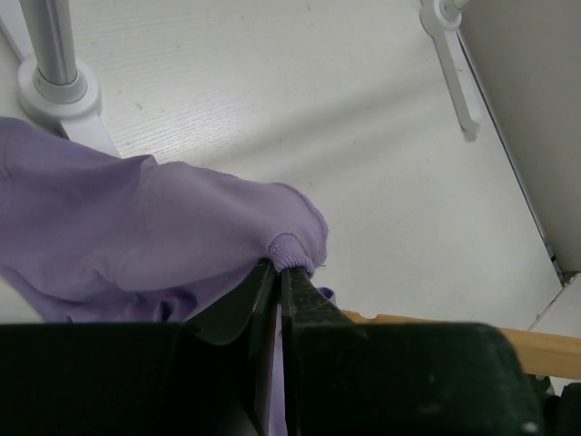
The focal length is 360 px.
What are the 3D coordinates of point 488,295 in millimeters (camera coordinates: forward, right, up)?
(518, 288, -106)

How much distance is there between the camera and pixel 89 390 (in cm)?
3.0

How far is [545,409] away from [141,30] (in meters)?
0.616

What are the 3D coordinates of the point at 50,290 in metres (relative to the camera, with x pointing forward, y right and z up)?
(0.258, -0.178, -0.049)

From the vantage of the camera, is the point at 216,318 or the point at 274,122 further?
the point at 274,122

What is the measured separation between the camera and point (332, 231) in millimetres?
409

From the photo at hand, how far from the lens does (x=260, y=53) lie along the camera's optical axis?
0.397 metres

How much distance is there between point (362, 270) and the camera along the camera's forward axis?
42.1 centimetres

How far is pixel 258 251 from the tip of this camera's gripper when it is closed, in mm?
10

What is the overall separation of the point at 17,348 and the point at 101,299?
0.851 ft

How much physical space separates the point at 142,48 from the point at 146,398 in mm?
382

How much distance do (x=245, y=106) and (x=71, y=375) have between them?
0.377 meters

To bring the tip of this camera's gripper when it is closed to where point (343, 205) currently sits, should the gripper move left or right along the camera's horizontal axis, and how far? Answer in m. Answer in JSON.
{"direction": "right", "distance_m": 0.066}

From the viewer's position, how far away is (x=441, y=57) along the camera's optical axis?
0.535m

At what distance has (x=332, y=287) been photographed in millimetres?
400

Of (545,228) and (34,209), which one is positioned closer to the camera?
(34,209)

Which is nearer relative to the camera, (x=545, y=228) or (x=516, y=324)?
(x=516, y=324)

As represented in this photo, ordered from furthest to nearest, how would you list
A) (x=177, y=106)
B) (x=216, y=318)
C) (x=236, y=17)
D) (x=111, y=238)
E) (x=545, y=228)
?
1. (x=545, y=228)
2. (x=236, y=17)
3. (x=177, y=106)
4. (x=111, y=238)
5. (x=216, y=318)

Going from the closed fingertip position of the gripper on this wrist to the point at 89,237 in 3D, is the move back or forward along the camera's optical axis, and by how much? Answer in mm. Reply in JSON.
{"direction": "forward", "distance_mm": 105}

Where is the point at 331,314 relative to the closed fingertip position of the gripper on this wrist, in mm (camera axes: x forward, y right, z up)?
(-65, 15, -5)

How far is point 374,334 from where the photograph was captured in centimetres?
3.3

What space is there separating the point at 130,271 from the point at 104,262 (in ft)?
0.104

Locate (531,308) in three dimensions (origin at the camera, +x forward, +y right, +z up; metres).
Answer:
(0.561, 0.381, -0.136)

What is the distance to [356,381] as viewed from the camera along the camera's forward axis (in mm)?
30

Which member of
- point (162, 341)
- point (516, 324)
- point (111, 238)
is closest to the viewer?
point (162, 341)

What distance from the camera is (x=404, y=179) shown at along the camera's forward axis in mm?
471

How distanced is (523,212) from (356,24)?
1.333 ft
